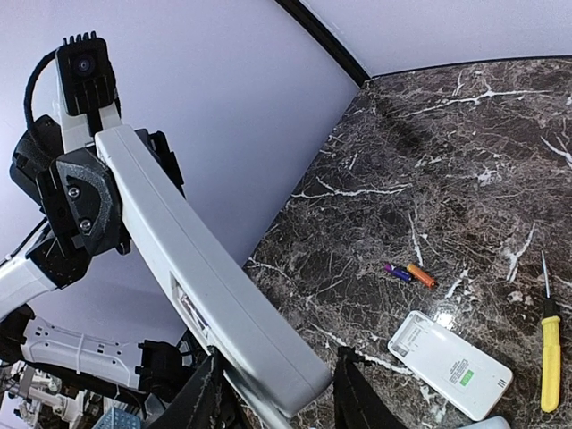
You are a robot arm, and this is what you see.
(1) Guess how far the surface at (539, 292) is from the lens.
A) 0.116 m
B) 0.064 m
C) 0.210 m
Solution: C
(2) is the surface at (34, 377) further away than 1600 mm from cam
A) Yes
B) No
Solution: B
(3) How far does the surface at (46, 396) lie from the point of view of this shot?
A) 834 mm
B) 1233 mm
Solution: A
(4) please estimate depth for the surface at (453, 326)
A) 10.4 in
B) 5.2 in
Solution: A
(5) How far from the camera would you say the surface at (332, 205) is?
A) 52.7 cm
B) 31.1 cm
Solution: A
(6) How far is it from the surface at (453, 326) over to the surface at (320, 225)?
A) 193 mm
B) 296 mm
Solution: B
